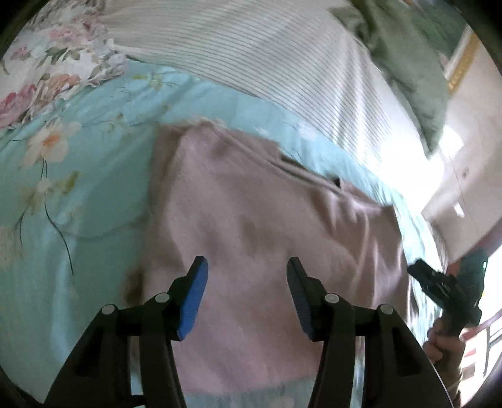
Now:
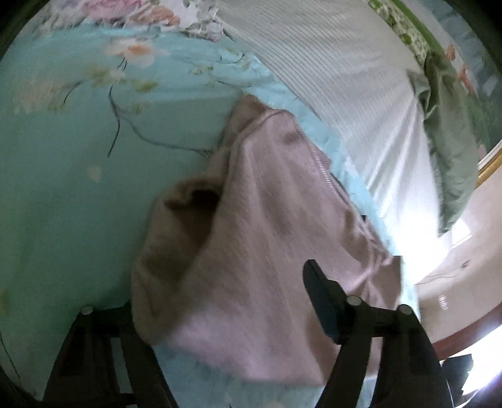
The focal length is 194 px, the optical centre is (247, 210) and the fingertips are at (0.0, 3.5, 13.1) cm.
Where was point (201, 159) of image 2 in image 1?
[139, 232]
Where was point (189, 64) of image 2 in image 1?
[99, 125]
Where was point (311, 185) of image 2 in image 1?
[260, 189]
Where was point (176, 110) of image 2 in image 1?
[101, 191]
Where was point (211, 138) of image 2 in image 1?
[141, 203]
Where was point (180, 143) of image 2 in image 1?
[117, 226]
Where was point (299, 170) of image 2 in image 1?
[241, 181]
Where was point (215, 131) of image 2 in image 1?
[142, 193]
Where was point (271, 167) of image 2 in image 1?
[205, 201]
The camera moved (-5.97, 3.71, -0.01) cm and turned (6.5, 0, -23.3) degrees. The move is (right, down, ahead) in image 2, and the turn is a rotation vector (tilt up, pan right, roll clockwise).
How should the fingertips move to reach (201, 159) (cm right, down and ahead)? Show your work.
Same point in image 1: (139, 232)
Lens distortion: too large to triangulate
Estimated depth ≈ 14.8 cm
Right of the camera ≈ -3.6 cm
Down from the camera ≈ -4.1 cm
From the fingertips = (right, down, depth) − fingertips = (-3.6, -4.1, 14.8) − (0.0, 3.5, 13.1) = (-3.6, -7.6, 1.7) cm
Is that point where the fingertips would close? no
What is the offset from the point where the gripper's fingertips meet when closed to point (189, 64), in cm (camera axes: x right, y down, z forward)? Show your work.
Same point in image 1: (99, 125)
Lens distortion: too large to triangulate
Estimated depth ≈ 19.3 cm
Right of the camera ≈ -7.6 cm
Down from the camera ≈ -19.1 cm
From the fingertips = (right, down, depth) − fingertips = (-7.6, -19.1, 19.3) − (0.0, 3.5, 13.1) = (-7.6, -22.6, 6.2) cm
Is that point where the fingertips would close? no
